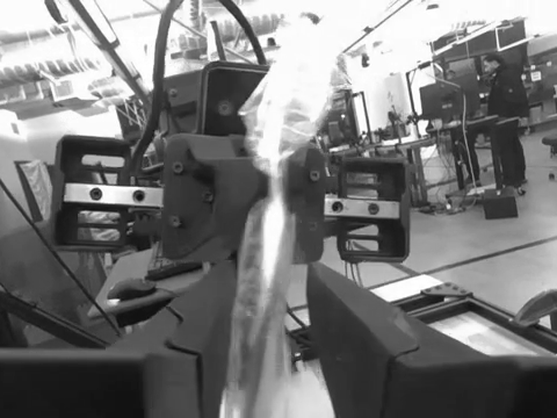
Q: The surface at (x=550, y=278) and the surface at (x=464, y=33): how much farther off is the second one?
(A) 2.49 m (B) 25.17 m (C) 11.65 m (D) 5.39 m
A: (A)
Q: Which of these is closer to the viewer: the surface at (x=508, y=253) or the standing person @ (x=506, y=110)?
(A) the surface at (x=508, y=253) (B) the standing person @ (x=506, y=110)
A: (A)
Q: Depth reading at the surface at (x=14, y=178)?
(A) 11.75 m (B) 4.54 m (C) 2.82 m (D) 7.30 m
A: (B)
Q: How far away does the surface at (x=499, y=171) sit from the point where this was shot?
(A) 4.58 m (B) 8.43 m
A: (A)
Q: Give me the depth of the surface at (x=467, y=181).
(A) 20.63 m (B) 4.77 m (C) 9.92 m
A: (B)
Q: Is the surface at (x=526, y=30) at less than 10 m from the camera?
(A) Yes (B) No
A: (A)
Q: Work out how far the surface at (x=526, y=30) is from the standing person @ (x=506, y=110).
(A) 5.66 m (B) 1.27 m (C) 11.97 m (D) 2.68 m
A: (B)
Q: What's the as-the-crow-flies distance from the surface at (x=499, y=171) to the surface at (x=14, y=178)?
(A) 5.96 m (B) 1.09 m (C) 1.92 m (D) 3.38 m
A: (A)
